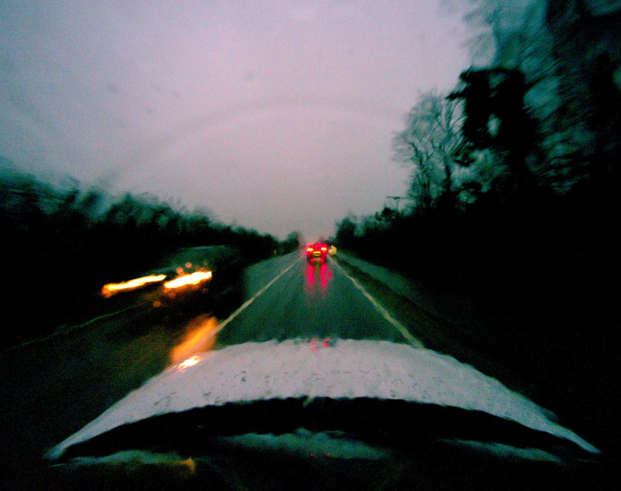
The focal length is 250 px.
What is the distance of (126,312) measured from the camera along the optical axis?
6790mm

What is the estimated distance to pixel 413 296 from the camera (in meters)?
7.94

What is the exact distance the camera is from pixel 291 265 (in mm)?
18609

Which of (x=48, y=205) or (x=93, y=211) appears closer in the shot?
(x=48, y=205)

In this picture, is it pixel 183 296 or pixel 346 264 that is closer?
pixel 183 296

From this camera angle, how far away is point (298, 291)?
8.27m

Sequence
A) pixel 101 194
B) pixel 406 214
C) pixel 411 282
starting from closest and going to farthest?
pixel 411 282 → pixel 101 194 → pixel 406 214

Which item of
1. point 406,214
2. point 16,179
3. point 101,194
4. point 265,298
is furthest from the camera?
point 406,214

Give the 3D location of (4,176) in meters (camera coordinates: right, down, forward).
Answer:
(-21.46, -4.78, 18.18)

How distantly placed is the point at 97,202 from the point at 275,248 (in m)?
20.5

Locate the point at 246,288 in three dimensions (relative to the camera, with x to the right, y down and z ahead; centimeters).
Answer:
(-223, 150, 905)

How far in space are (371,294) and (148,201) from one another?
3083 centimetres

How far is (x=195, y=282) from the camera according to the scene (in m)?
7.34

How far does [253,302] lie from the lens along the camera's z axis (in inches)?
285

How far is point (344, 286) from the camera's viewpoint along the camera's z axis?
30.2 feet

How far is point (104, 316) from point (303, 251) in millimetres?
15822

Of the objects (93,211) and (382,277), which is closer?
(382,277)

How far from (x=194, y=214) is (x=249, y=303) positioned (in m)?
43.4

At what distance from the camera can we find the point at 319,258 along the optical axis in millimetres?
21643

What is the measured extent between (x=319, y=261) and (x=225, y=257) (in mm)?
12837

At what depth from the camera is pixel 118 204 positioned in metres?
23.5

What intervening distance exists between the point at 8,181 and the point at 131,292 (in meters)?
14.8

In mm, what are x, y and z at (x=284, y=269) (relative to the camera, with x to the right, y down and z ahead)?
(-1436, 1390, 14560)
